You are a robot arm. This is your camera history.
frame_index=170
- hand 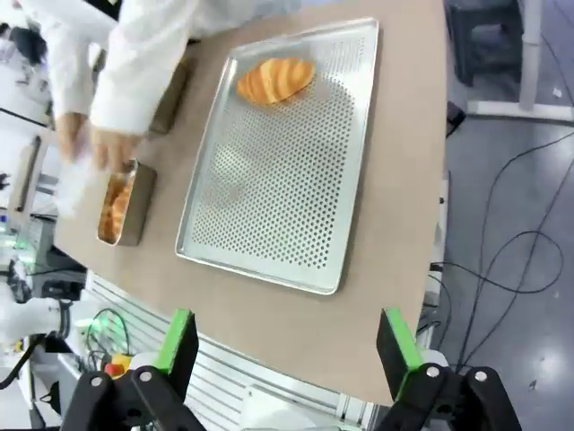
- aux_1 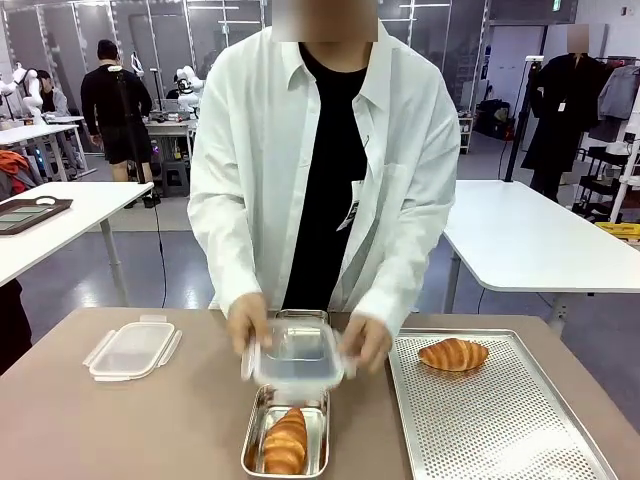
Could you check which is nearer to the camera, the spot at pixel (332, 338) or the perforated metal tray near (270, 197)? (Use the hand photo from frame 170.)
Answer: spot at pixel (332, 338)
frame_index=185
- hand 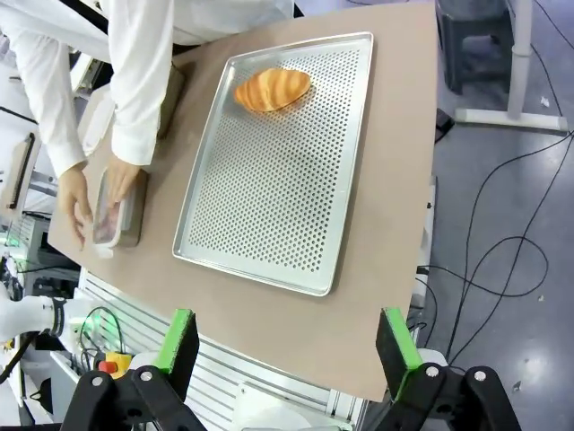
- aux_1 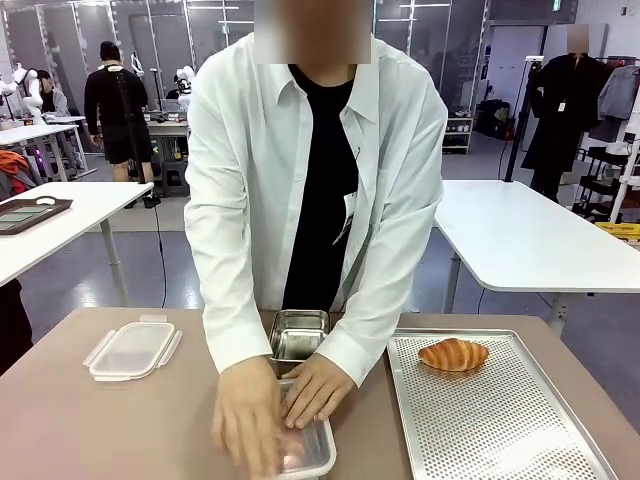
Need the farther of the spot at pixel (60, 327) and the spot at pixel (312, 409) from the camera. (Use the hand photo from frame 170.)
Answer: spot at pixel (60, 327)
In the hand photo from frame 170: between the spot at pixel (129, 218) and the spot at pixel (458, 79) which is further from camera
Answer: spot at pixel (458, 79)
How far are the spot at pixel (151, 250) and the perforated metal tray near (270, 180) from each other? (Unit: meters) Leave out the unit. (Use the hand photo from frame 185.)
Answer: 0.296
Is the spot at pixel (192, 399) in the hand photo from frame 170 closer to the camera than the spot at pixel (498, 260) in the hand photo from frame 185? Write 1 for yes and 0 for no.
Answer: 1
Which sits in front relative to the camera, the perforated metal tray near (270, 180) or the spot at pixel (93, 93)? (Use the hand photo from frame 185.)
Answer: perforated metal tray near (270, 180)
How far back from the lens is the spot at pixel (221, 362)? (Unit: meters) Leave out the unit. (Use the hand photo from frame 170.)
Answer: 0.629
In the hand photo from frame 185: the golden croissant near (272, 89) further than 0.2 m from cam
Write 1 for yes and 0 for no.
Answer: 1
